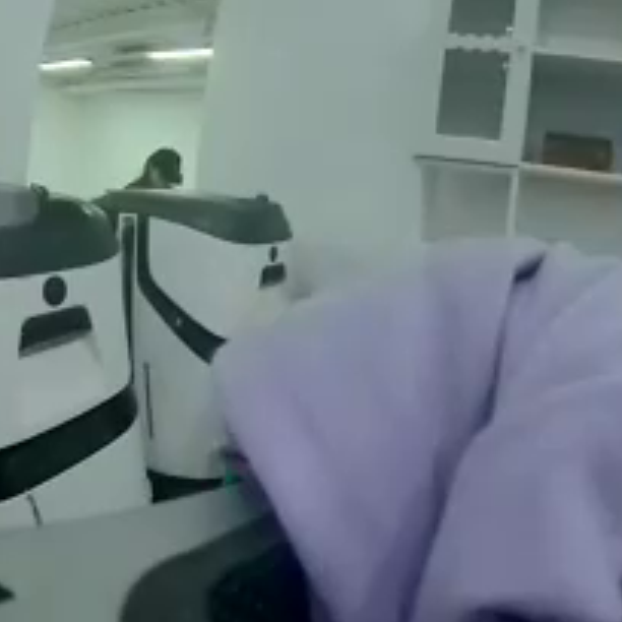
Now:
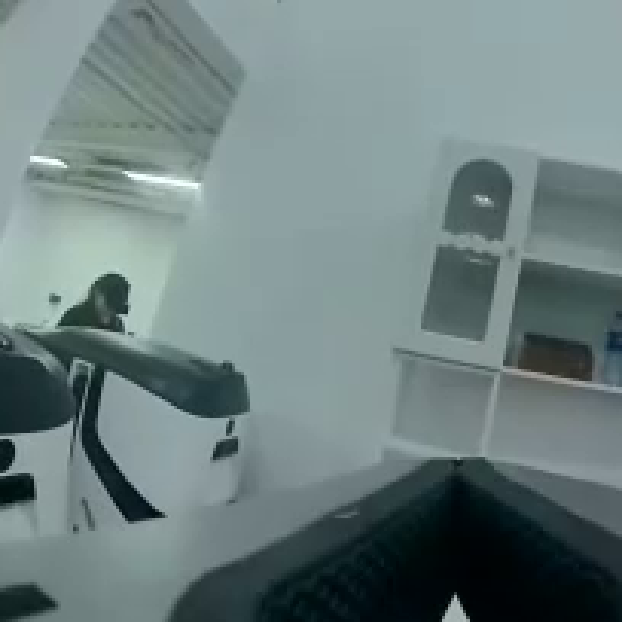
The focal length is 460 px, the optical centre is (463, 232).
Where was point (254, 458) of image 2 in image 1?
[302, 277]
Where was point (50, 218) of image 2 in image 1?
[89, 118]
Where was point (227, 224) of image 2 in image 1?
[241, 71]
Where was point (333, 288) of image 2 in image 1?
[355, 112]
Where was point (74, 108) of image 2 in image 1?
[81, 2]
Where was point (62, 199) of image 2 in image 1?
[97, 98]
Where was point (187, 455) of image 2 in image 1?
[236, 283]
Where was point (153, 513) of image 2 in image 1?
[211, 337]
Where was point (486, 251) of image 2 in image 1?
[495, 49]
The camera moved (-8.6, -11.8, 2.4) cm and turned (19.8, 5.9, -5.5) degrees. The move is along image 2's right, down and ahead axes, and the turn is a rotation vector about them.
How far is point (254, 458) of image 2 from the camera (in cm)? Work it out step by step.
In image 1: (302, 277)
Lens distortion: too large to triangulate
Depth ≈ 152.4 cm
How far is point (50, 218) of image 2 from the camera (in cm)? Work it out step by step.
In image 1: (89, 118)
Lens distortion: too large to triangulate
Depth ≈ 596.4 cm
